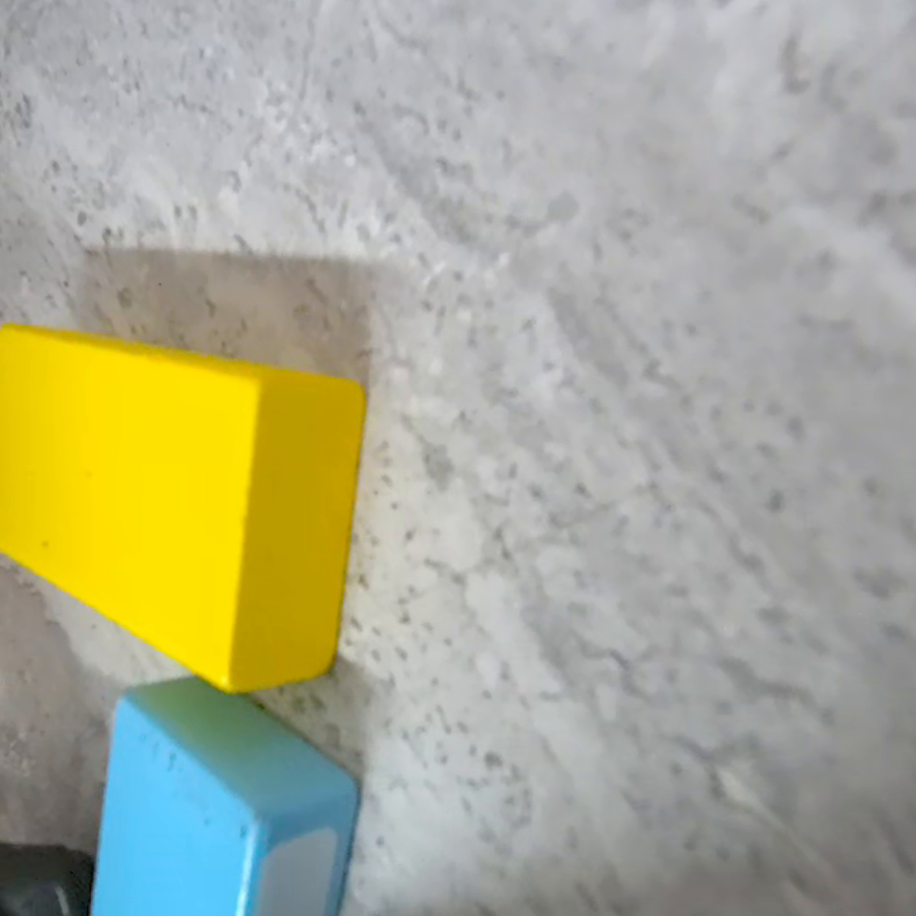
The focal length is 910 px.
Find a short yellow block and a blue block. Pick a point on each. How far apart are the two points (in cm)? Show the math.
Short yellow block: at (173, 466), depth ≈ 9.4 cm
Blue block: at (227, 805), depth ≈ 8.7 cm
Gap across the image ≈ 3.1 cm
Depth gap = 9.4 − 8.7 = 0.7 cm
Distance = √(gap across the image² + depth gap²) = √(3.1² + 0.7²) = 3.2 cm
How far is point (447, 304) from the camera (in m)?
0.09
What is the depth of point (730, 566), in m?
0.07
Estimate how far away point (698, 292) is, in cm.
6.9
